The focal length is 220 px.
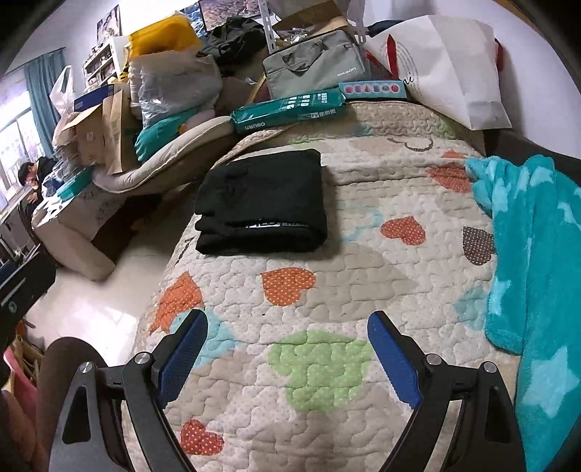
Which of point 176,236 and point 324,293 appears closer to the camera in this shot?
point 324,293

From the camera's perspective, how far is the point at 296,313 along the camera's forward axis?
0.732 ft

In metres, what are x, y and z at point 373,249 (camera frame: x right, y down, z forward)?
(0.107, 0.000, 0.264)

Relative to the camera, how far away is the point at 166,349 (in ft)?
0.25

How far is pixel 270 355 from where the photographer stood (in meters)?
0.19

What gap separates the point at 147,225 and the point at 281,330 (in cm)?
122.0

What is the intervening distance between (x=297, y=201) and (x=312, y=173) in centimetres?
7.1

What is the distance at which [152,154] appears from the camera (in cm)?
59.2

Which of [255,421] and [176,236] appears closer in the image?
[255,421]

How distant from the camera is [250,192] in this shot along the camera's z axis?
29.6 centimetres

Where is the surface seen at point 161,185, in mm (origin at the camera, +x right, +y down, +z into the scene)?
(-418, -217, 638)

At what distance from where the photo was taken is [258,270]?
270 millimetres

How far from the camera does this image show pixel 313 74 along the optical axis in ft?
2.00

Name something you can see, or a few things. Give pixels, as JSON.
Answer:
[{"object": "teal fleece blanket", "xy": [537, 254]}]

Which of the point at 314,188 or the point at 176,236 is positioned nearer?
the point at 314,188

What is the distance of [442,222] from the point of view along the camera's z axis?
0.868 ft

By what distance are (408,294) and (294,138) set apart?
1.677 ft

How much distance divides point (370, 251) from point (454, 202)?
184 millimetres
